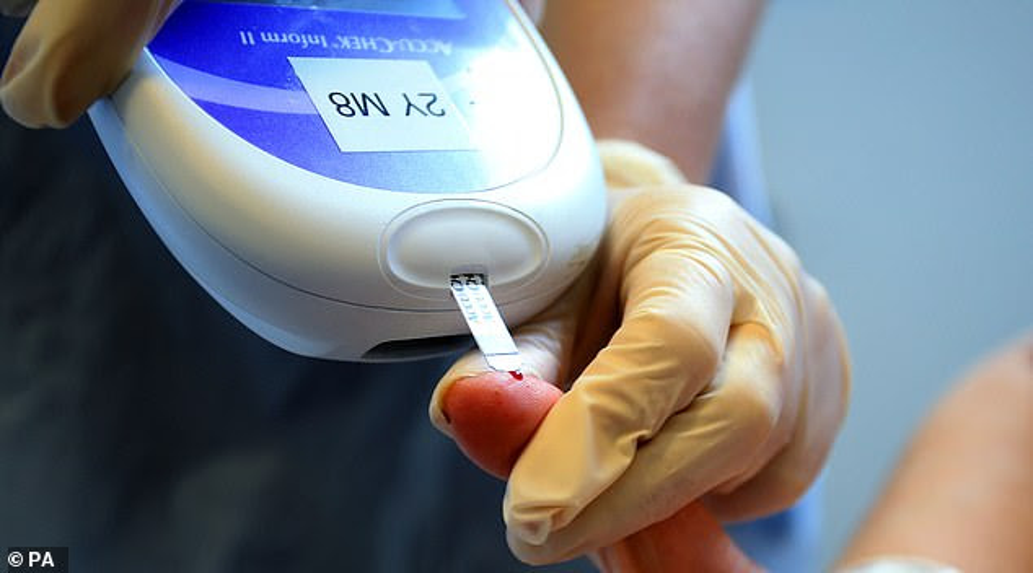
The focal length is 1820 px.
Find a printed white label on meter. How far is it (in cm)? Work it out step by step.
Position in the image: (383, 104)
Edge pixels: (290, 64), (468, 132)
Apparent size = √((468 - 290)² + (132 - 64)²) = 191 px
True size ≈ 5.3 cm
Distance = focal length × true size / apparent size = 1820 × 5.3 / 191 = 50.5 cm
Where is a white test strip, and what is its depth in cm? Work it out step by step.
Position in the image: (486, 323)
Edge pixels: (460, 275), (512, 371)
Apparent size = √((512 - 460)² + (371 - 275)²) = 109 px
True size ≈ 2.9 cm
Distance = focal length × true size / apparent size = 1820 × 2.9 / 109 = 48.4 cm
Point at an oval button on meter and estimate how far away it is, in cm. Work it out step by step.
Position in the image: (463, 246)
Edge pixels: (382, 249), (546, 243)
Apparent size = √((546 - 382)² + (249 - 243)²) = 164 px
True size ≈ 4.3 cm
Distance = focal length × true size / apparent size = 1820 × 4.3 / 164 = 47.7 cm
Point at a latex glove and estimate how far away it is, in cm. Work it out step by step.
Position in the image: (672, 373)
Edge pixels: (561, 559), (756, 223)
Apparent size = √((756 - 561)² + (559 - 223)²) = 388 px
True size ≈ 10.4 cm
Distance = focal length × true size / apparent size = 1820 × 10.4 / 388 = 48.8 cm
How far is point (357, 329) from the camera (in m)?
0.479
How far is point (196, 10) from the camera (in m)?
0.512
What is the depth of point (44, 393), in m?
0.519
